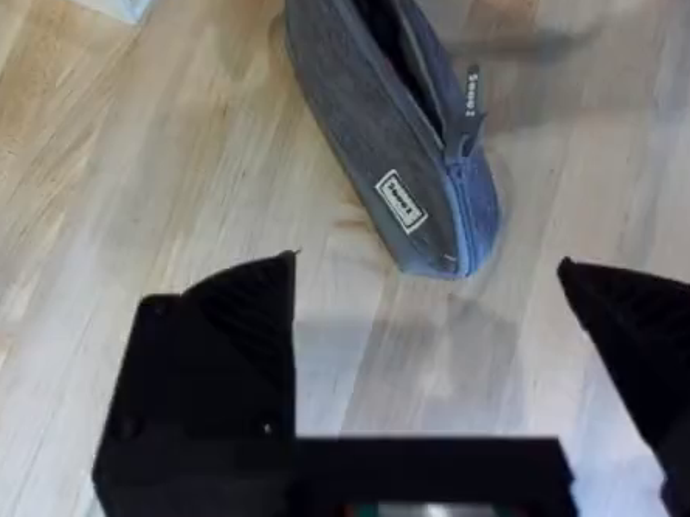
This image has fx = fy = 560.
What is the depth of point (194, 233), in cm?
39.1
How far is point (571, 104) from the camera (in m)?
0.395
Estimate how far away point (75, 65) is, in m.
0.422
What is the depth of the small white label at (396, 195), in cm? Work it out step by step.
Actual size: about 3.5 cm
Opposite edges: (383, 177), (417, 225)
Size in the image = sqrt((417 - 383)^2 + (225 - 177)^2) = 59 px
Distance from the camera = focal length * actual size / size in the image = 560 * 3.5 / 59 = 33.2 cm
